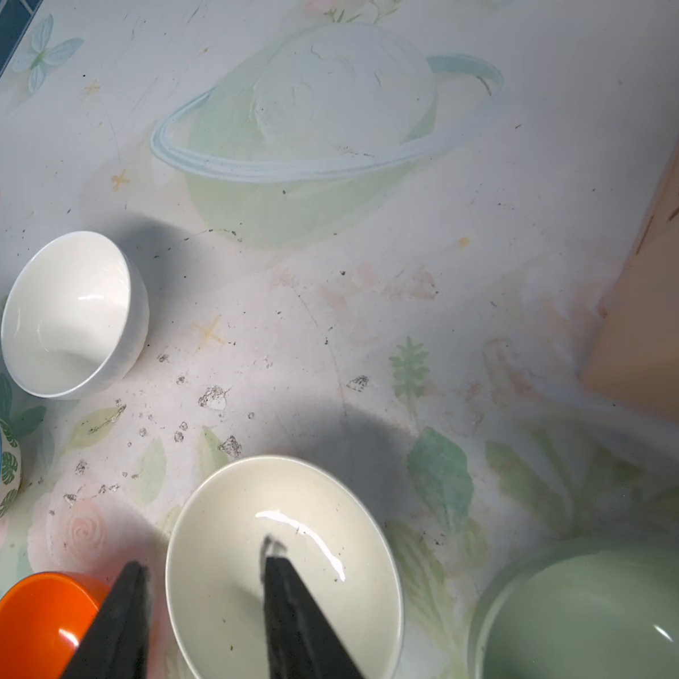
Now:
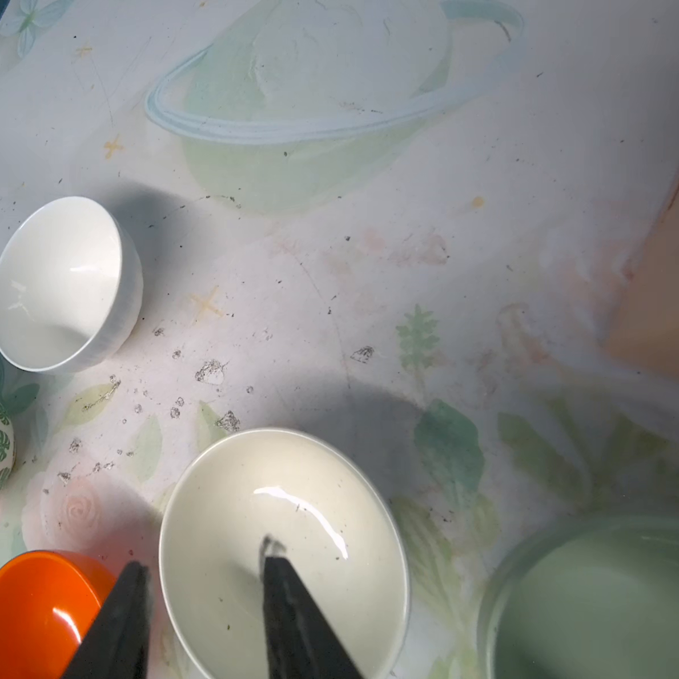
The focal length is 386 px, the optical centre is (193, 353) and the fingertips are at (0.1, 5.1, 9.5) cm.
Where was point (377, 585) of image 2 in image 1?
[373, 605]
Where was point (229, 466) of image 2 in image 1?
[232, 491]
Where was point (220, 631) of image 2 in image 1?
[223, 652]
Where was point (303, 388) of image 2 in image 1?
[301, 415]
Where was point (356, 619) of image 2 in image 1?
[353, 638]
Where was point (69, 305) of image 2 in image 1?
[78, 332]
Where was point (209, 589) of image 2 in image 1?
[213, 610]
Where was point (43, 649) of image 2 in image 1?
[49, 671]
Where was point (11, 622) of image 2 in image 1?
[18, 644]
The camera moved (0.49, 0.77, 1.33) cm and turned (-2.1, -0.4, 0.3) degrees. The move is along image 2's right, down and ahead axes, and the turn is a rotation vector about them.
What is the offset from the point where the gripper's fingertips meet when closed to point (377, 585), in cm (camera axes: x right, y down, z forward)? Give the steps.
Match in image 1: (373, 605)
Lens distortion: small
Without the rotation = (373, 605) rotated by (2.1, 0.4, -0.3) degrees = (373, 585)
Parallax in x = 373 - 377 = -4 px, too small to triangulate
Depth by eye ~ 18.3 cm
Right of the camera ~ 8.7 cm
Down from the camera ~ 10.2 cm
Offset = (right, down, depth) - fingertips = (8.7, 10.2, 18.3) - (0.1, 5.1, 9.5) = (8.6, 5.1, 8.8) cm
Is that point where the fingertips would close? no
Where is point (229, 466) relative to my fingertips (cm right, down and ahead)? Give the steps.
Match in image 1: (232, 491)
Lens distortion: small
Without the rotation = (232, 491) rotated by (2.1, 0.4, -0.3) degrees = (235, 475)
Parallax in y = 475 - 466 = 9 px, too small to triangulate
Depth by eye ~ 21.4 cm
Right of the camera ~ 2.0 cm
Down from the camera ~ 5.9 cm
Offset = (right, down, depth) - fingertips = (2.0, 5.9, 21.4) - (0.1, 5.1, 9.5) = (1.9, 0.8, 11.9) cm
Is that point where the fingertips would close? no
